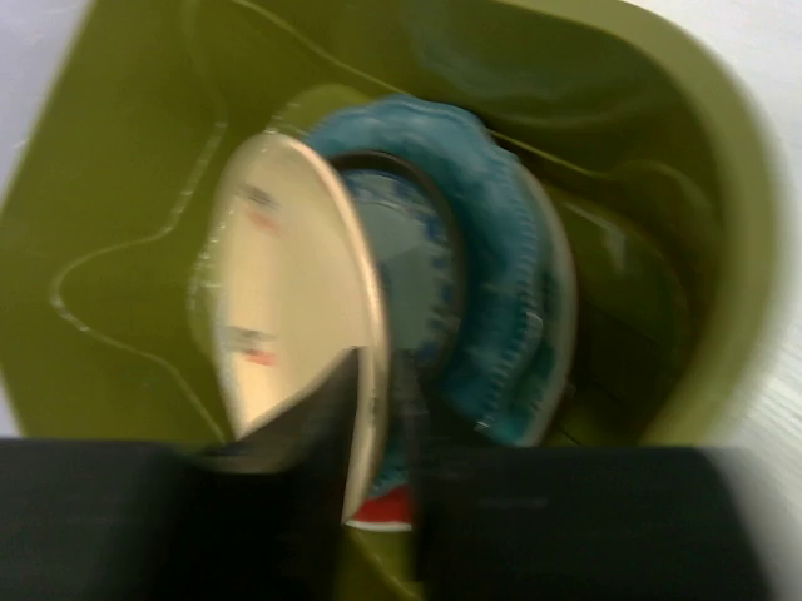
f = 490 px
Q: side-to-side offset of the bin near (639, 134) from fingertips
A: 8.0 centimetres right, more or less.
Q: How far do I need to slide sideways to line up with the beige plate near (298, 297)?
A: Around 3.9 centimetres left.
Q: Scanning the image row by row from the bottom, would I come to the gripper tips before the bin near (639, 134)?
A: Yes.
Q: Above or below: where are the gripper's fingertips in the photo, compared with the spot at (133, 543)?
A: In the photo, the gripper's fingertips are above the spot at (133, 543).
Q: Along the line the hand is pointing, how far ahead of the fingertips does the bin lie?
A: About 5.6 centimetres along the axis.
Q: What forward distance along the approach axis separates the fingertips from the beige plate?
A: Around 5.7 centimetres to go.
